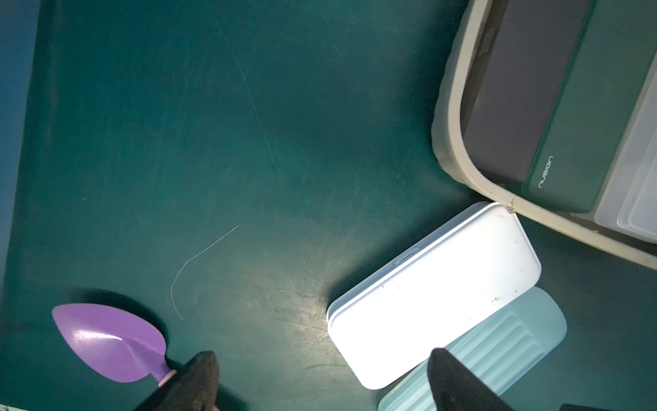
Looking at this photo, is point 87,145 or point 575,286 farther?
point 575,286

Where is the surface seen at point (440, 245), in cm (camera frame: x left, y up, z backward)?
(-10.4, -2.6, -20.7)

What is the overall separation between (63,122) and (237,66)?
0.159 m

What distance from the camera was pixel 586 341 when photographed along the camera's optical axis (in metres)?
0.259

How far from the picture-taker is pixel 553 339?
23.8cm

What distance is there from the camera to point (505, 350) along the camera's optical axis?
23.7cm

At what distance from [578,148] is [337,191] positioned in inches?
8.56

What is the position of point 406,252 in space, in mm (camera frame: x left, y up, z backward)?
(-78, -35, -223)

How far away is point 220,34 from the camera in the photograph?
19.8 cm

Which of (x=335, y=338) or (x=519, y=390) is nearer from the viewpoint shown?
(x=335, y=338)

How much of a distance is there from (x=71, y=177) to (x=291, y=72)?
8.56 inches

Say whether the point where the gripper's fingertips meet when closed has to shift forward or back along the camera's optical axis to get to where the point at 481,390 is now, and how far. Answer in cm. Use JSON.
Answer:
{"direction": "back", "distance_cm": 2.8}

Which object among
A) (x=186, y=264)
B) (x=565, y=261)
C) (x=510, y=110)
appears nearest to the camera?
(x=510, y=110)

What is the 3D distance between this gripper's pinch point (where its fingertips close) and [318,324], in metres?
0.153

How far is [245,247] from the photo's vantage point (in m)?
0.223

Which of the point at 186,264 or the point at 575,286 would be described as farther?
the point at 575,286

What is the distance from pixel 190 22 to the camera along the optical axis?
0.195 metres

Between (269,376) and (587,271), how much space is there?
1.175 ft

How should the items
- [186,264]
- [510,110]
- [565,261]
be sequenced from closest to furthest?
[510,110]
[186,264]
[565,261]

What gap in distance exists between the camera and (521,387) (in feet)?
0.859

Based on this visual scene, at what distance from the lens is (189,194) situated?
213mm

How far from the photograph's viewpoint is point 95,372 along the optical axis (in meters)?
0.234

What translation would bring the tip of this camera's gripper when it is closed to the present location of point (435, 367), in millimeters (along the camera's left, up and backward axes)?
(-40, -2, 11)

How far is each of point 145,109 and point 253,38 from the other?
111mm

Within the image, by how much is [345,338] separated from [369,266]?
0.066 m

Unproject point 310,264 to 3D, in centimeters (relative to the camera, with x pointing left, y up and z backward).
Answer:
(1.5, -4.7, -22.8)

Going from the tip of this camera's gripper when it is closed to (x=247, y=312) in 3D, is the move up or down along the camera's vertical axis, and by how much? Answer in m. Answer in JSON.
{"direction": "down", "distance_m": 0.043}
